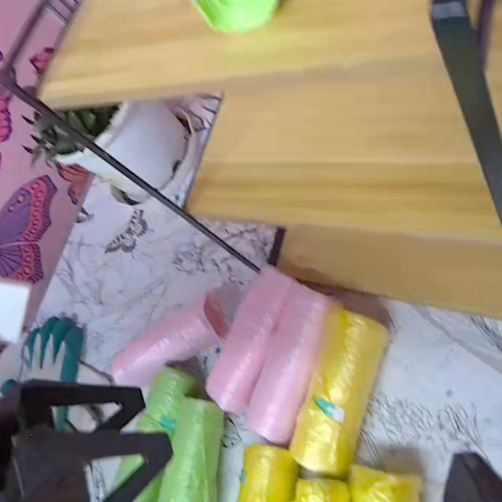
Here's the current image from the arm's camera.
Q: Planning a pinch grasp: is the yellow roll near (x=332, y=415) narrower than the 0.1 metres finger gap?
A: Yep.
